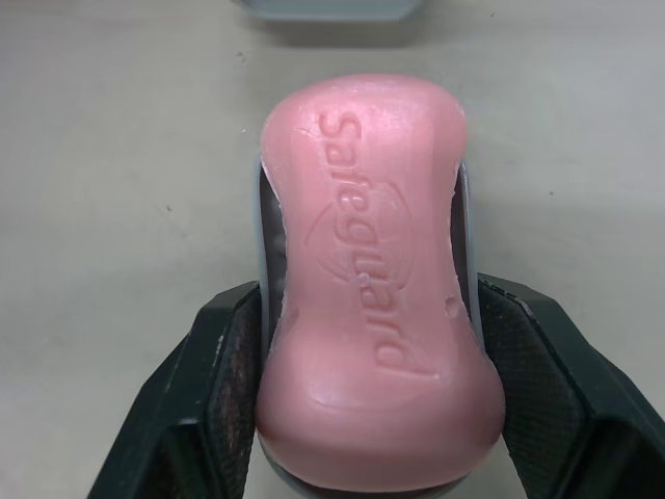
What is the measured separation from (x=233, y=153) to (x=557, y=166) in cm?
10.4

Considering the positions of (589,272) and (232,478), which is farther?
(589,272)

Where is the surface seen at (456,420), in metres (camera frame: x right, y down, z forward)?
(0.021, 0.029, 0.069)

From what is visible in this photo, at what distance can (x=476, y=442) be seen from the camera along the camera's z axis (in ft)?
0.232

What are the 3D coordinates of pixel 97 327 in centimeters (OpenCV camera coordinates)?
(-6.6, 2.2, 11.4)

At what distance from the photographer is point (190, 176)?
0.427 ft

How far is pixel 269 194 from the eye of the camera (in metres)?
0.096

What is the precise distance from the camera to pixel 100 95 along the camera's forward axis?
0.143 metres

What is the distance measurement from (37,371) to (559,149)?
0.168 meters

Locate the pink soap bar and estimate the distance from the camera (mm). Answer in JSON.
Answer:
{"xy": [375, 270], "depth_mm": 76}

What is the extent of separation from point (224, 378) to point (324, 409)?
0.017 meters

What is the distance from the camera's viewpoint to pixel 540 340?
0.227ft

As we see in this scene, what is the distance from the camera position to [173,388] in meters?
0.062

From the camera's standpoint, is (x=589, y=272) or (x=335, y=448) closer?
(x=335, y=448)

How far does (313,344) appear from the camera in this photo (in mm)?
74

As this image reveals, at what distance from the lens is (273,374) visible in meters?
0.076

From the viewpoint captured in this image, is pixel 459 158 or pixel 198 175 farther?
pixel 198 175

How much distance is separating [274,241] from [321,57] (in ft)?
0.277
